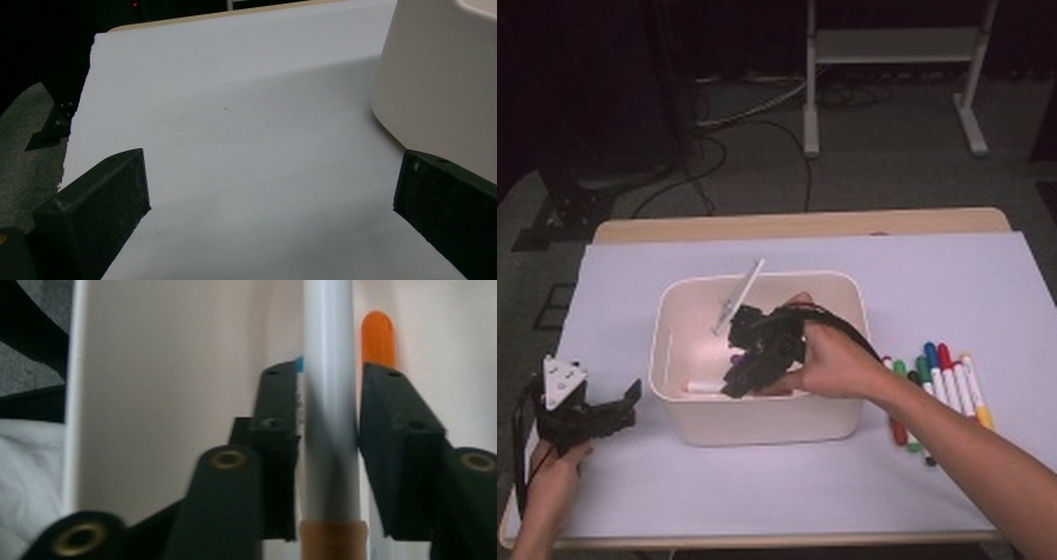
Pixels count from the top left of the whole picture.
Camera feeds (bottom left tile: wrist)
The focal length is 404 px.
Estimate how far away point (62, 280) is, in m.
1.078
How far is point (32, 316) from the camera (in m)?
0.376
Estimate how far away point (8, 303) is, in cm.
34.5
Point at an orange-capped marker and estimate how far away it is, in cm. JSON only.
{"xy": [379, 340], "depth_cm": 18.9}
